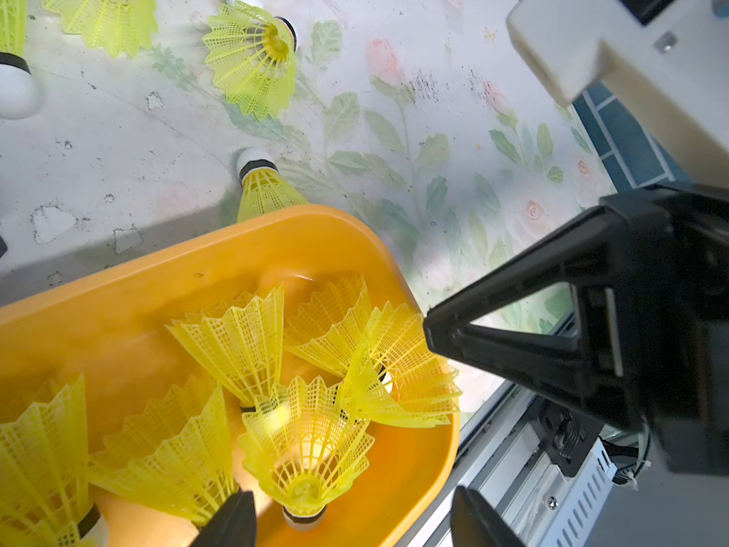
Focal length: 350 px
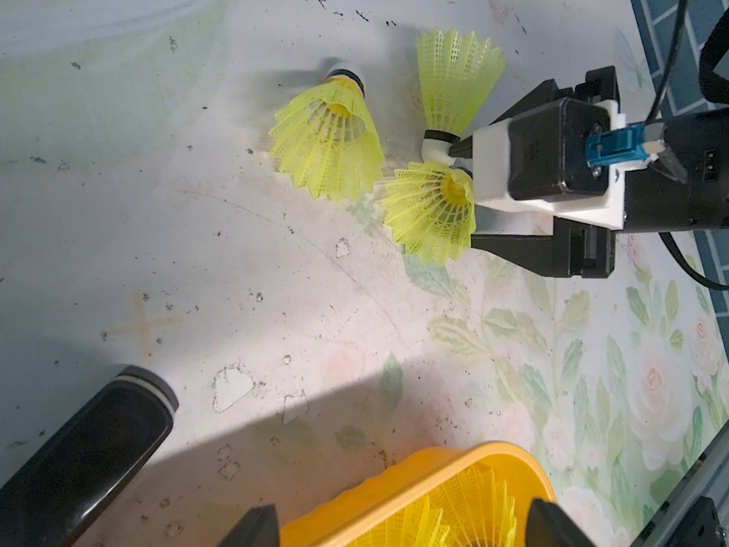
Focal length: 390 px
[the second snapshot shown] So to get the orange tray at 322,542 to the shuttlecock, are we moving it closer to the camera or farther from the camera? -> farther
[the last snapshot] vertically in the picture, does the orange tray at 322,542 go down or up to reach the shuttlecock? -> up
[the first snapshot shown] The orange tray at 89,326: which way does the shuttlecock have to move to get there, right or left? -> left
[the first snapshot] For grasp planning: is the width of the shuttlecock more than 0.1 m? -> no
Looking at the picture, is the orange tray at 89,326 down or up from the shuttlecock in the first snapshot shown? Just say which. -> up
